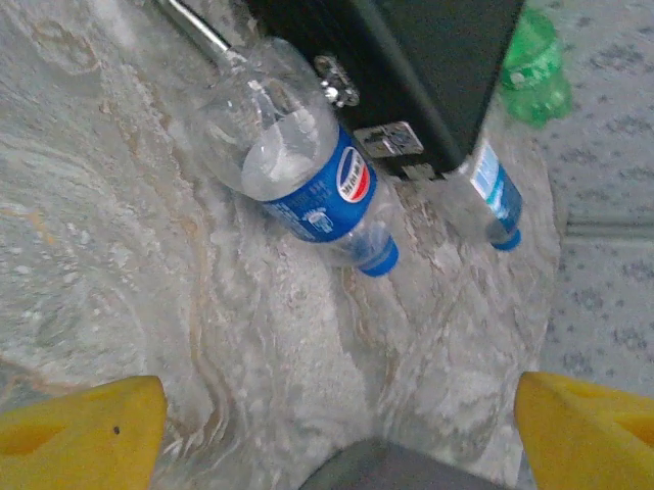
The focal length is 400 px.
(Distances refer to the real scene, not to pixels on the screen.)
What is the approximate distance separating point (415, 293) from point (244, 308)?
0.17 meters

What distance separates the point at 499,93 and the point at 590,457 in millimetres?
452

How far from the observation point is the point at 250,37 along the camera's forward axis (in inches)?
8.43

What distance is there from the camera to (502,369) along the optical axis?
500 millimetres

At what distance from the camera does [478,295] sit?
1.438ft

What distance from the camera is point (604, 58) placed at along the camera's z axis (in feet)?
1.38

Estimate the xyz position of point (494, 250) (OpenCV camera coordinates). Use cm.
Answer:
(18.7, 0.6, 46.2)

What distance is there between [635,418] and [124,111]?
19.7cm

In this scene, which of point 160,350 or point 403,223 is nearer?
point 160,350

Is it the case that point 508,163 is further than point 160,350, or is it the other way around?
point 508,163

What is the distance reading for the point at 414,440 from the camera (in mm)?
361

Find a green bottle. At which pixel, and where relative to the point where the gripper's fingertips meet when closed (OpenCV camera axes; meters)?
[533,66], offset (0.198, -0.211, 0.298)

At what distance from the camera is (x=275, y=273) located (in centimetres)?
23.6

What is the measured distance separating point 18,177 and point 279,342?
0.15 meters

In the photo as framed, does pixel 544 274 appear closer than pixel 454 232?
No

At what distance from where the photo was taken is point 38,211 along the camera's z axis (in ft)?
0.50

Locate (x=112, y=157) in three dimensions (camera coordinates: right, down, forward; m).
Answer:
(-0.094, -0.038, 0.170)

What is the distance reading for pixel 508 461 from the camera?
21.11 inches
